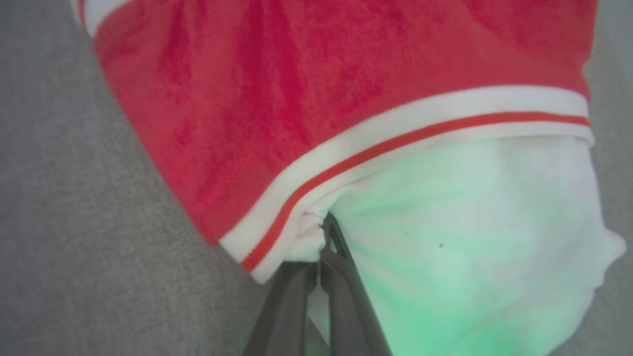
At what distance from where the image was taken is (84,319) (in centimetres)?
7.8

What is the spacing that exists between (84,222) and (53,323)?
0.04 meters

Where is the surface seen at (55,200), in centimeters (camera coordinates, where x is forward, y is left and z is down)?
(7.7, 8.5, 0.8)

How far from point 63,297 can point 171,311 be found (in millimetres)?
36

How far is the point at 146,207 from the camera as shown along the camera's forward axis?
8.1 centimetres

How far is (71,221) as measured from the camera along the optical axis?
0.255 feet

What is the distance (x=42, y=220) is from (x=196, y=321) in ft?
0.20

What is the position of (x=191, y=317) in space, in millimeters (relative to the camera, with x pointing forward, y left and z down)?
(82, 42, 48)

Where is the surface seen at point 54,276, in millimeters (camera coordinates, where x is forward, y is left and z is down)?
(77, 86, 33)

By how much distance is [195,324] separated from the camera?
0.08 m

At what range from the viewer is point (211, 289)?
0.273 feet

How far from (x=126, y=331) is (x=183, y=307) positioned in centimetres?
2.0

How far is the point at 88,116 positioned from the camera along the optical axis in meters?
0.08

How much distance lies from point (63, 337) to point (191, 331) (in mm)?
43

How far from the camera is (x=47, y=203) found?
0.08 meters

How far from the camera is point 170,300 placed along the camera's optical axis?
3.20 inches

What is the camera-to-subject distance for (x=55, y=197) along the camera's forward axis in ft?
0.25
